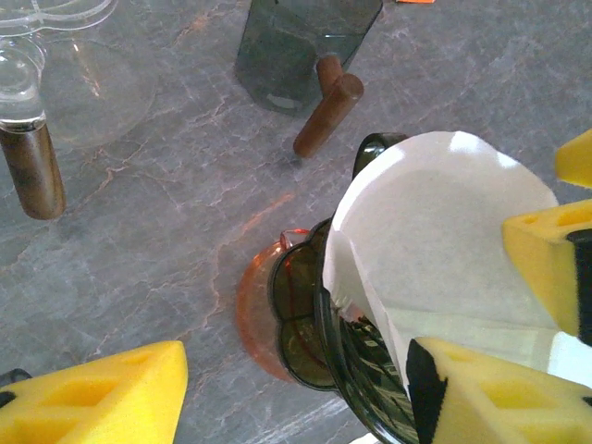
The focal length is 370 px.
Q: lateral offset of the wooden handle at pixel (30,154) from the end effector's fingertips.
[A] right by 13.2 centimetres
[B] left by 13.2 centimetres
B
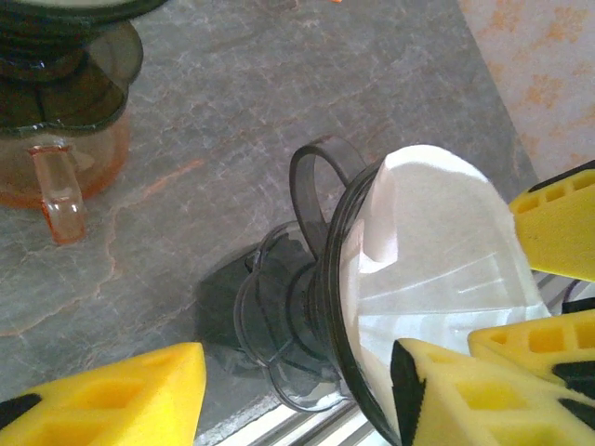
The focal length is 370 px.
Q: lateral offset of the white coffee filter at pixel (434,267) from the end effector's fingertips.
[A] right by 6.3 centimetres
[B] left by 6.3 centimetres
A
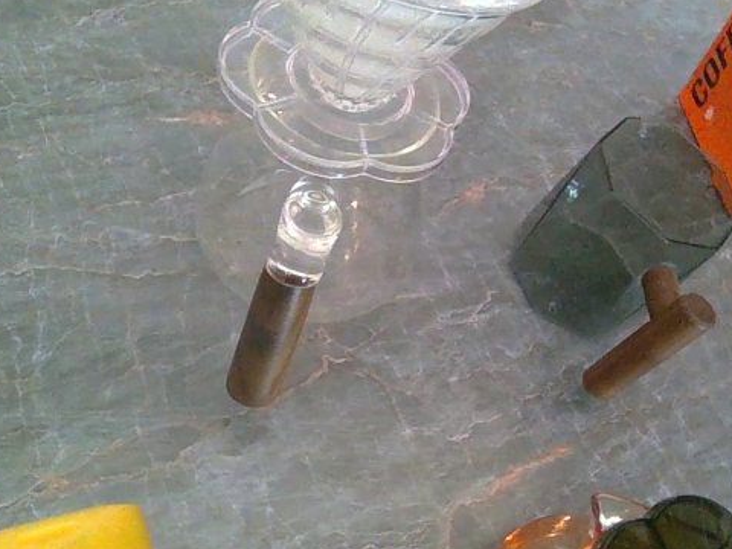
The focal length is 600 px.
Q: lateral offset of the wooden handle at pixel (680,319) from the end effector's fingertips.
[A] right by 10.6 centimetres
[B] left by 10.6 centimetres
A
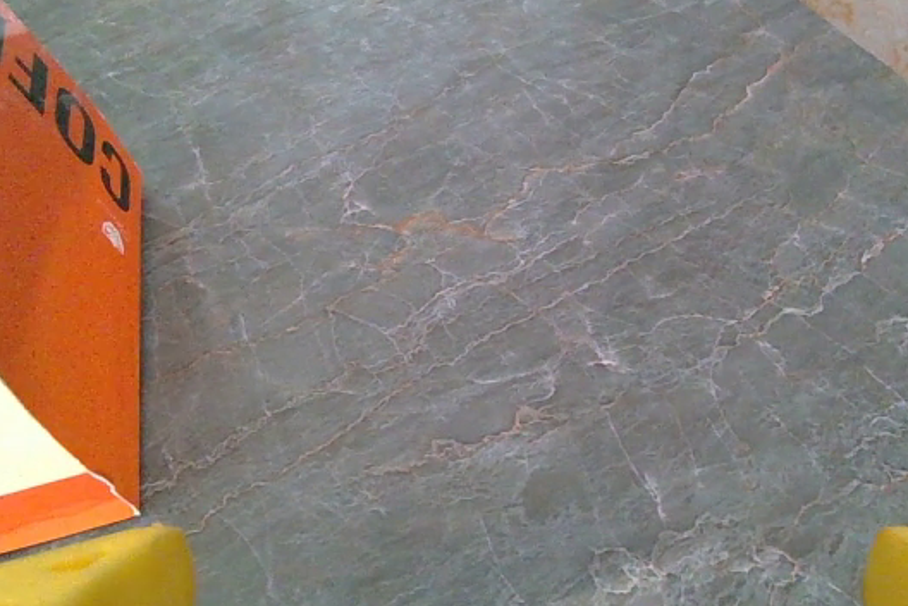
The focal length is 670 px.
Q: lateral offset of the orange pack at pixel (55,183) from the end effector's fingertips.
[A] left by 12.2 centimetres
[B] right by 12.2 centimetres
A
